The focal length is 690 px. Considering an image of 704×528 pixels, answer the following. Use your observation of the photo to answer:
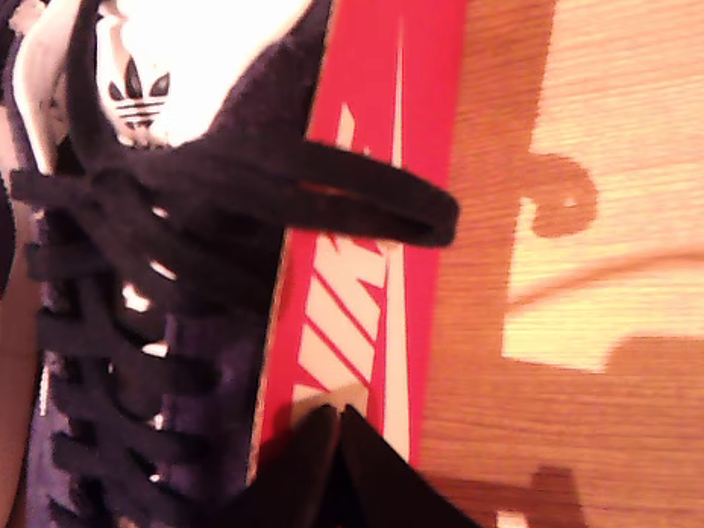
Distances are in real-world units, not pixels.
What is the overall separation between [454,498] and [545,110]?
0.360 feet

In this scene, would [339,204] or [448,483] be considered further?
[448,483]

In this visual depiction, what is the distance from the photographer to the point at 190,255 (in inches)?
4.86

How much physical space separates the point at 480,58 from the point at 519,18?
0.016 m

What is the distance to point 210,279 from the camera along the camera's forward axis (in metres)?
0.124

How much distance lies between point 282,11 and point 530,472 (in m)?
0.125

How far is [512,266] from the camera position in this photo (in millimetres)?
191

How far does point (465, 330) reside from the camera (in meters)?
0.191

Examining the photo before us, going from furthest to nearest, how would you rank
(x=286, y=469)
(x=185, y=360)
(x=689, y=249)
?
(x=689, y=249) → (x=185, y=360) → (x=286, y=469)

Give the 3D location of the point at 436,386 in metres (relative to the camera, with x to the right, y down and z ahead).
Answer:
(0.023, 0.034, 0.191)

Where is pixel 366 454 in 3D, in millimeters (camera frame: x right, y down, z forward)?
(2, 30, 107)

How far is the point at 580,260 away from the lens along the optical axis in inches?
7.26

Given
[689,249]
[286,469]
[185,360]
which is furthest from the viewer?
[689,249]

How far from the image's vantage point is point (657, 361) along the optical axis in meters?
0.172

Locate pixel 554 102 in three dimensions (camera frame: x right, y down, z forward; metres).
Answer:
(0.056, -0.045, 0.196)

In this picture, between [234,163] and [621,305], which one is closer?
[234,163]

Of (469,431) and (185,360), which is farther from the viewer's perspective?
(469,431)

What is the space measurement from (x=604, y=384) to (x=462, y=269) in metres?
0.048

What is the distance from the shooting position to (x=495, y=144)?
0.200m

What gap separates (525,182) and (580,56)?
3.8 centimetres

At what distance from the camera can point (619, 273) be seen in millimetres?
180

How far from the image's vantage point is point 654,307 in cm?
17.5
